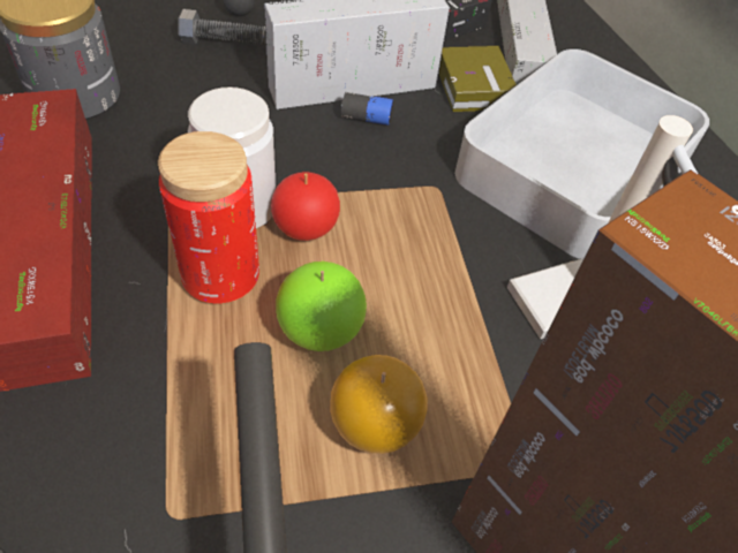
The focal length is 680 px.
camera-to-box at pixel x=474, y=76 distance - 73.4 centimetres
distance from camera to the bin at pixel x=567, y=145 - 70.9 centimetres
straight-line distance the bin at pixel x=567, y=145 to the battery at pixel x=367, y=108 - 21.2 centimetres
proximity winner the battery at pixel x=367, y=108 vs the surface at x=731, y=55 - The battery at pixel x=367, y=108
the surface at x=257, y=137 observed depth - 53.3 centimetres
the surface at x=609, y=159 camera distance - 70.0 centimetres
the box at pixel x=474, y=76 ↔ the surface at x=257, y=137 distance - 30.3 centimetres
range to the surface at x=377, y=414 - 44.3 centimetres
